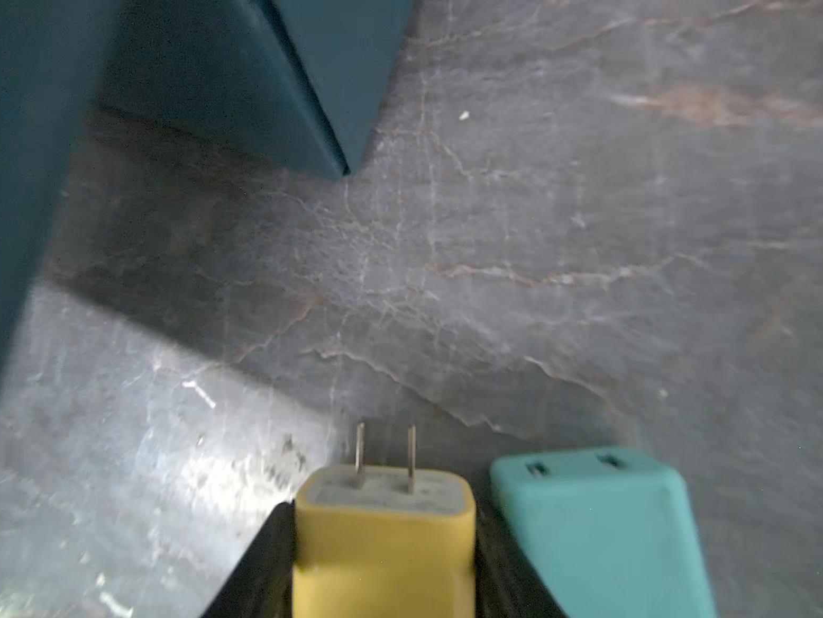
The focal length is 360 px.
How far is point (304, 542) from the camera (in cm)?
7.8
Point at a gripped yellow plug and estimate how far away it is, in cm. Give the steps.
Pixel: (383, 556)
Edge pixels: (295, 530), (475, 530)
Span in pixels = 475 - 295 = 180 px
Physical span ≈ 3.9 cm
Distance = focal length · physical span / span in pixels = 360 · 3.9 / 180 = 7.8 cm
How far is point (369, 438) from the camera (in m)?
0.11
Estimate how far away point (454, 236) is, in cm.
11.2
